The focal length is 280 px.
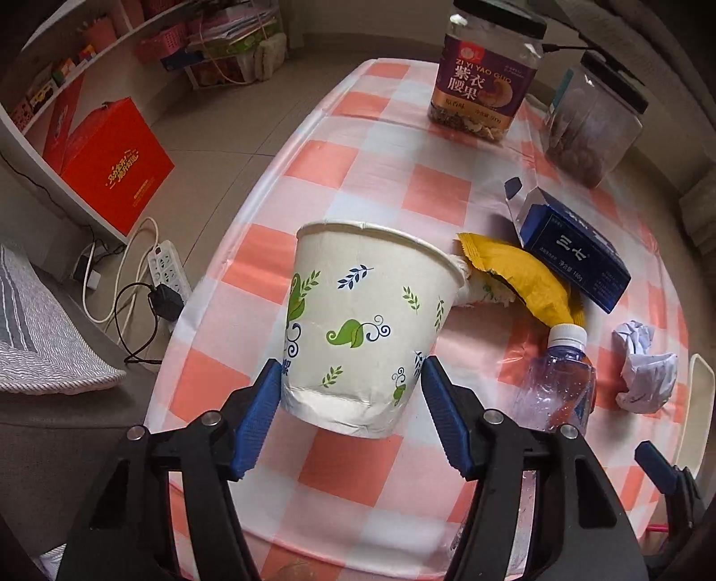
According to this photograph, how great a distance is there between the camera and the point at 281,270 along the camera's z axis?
20.4 centimetres

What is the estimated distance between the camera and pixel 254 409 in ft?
0.274

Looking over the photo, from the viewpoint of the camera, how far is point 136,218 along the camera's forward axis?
0.561 m

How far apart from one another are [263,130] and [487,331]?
2.487 ft

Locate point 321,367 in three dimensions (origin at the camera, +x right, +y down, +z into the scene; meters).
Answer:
(-0.011, 0.027, 0.100)

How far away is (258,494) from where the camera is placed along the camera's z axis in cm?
15.0

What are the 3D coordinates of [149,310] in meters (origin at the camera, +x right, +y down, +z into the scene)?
(-0.434, 0.031, 0.473)

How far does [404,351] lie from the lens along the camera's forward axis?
103mm

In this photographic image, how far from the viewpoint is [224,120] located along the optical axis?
2.238ft

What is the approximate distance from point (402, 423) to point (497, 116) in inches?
11.99

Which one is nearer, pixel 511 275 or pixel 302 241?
pixel 302 241

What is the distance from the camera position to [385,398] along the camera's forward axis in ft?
0.328

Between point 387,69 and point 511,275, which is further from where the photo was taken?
point 387,69

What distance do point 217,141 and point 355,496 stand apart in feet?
2.844

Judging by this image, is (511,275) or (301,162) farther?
(301,162)

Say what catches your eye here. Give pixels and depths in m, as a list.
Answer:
- yellow wrapper (519, 277): 0.162 m
- paper cup (363, 326): 0.100 m
- tabletop (358, 465): 0.159 m
- blue box (573, 255): 0.159 m
- crumpled tissue (483, 291): 0.168 m
- jar (483, 85): 0.188 m

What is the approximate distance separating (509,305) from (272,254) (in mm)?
191

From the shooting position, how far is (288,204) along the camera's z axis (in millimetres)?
225
